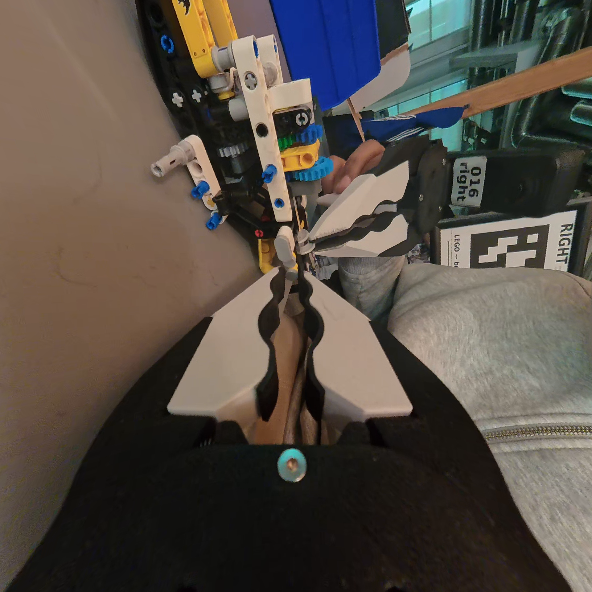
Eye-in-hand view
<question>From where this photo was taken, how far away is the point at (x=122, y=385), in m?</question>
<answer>0.080 metres.</answer>
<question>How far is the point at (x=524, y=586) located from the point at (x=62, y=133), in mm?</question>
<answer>142 millimetres.</answer>
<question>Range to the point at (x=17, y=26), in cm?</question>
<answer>6.6 centimetres.</answer>
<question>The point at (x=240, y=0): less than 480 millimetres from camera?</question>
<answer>Yes.</answer>
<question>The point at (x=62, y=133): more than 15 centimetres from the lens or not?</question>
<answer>No.</answer>
